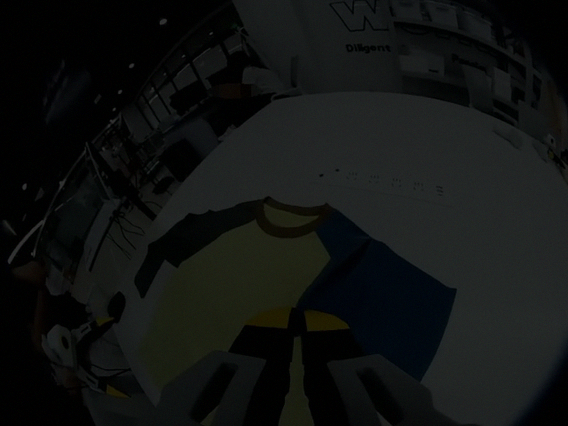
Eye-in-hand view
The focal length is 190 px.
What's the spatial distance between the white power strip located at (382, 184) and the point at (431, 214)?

4.0 inches.

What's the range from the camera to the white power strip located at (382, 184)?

11.8 inches.

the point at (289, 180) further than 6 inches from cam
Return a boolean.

True

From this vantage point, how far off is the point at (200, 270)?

11.9 inches.

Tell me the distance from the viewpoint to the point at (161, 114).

146.0 inches.

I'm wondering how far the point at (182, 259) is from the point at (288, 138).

16.4 inches.

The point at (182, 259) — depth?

13.1 inches.

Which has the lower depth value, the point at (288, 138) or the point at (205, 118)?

The point at (288, 138).

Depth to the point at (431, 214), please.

9.3 inches.

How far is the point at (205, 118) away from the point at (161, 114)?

162.3 inches.

